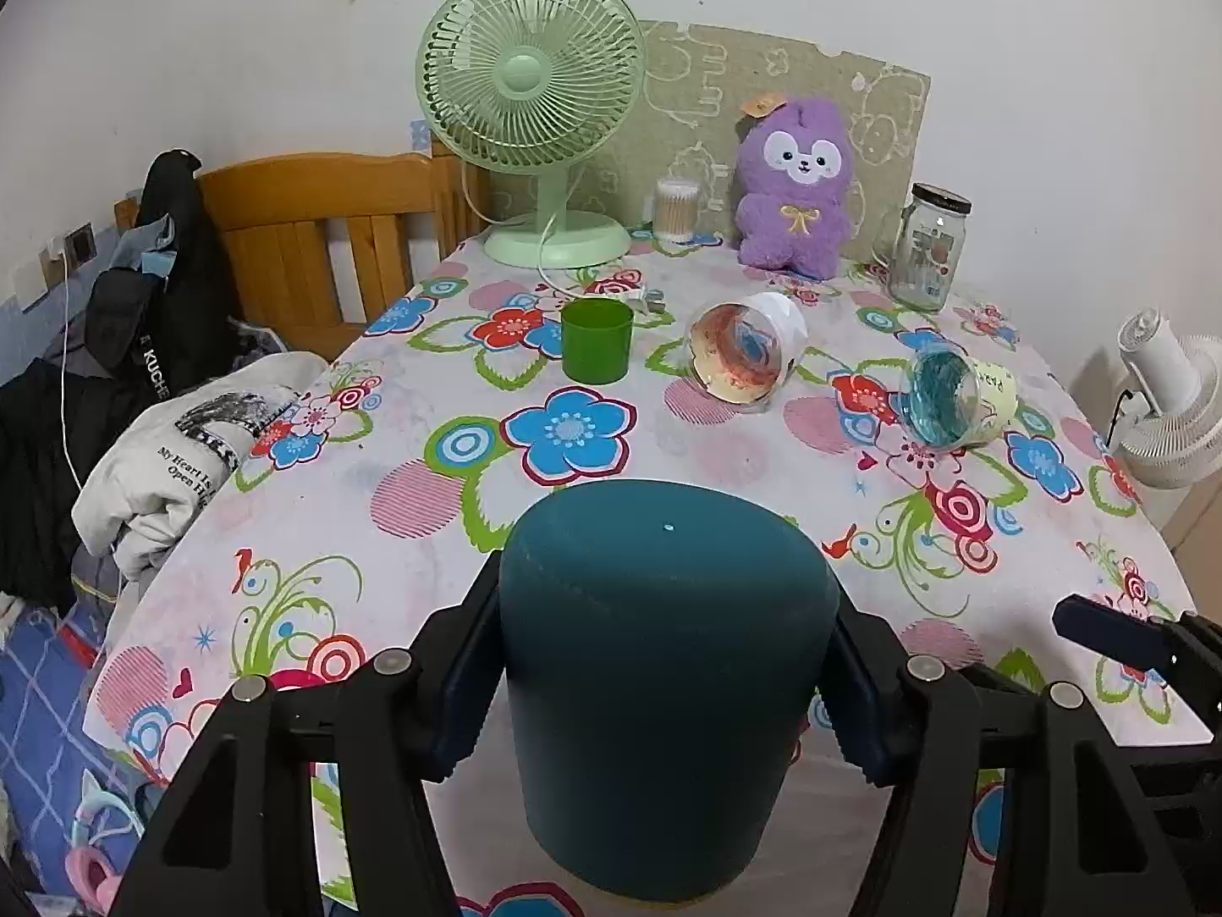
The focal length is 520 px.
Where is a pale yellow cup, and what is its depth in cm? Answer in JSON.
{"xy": [959, 394], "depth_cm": 33.2}
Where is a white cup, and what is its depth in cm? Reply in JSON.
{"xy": [747, 351], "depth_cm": 40.8}
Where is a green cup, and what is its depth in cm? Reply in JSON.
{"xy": [597, 340], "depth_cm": 34.9}
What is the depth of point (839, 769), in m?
0.170
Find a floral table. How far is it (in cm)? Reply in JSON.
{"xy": [447, 444], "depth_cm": 30.7}
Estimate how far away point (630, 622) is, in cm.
7.3
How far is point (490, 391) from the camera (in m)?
0.353
